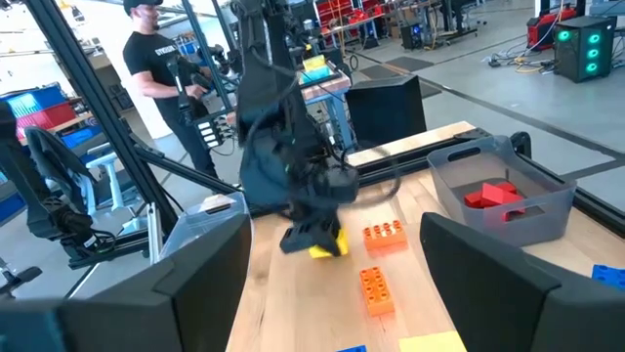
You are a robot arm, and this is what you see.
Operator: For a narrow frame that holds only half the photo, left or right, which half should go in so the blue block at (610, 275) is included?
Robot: right
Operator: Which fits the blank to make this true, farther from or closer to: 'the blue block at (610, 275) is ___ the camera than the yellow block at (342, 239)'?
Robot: closer to
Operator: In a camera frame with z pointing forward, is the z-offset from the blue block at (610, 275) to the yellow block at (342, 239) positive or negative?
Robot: positive
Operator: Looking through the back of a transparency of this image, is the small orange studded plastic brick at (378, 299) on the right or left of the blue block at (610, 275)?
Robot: right
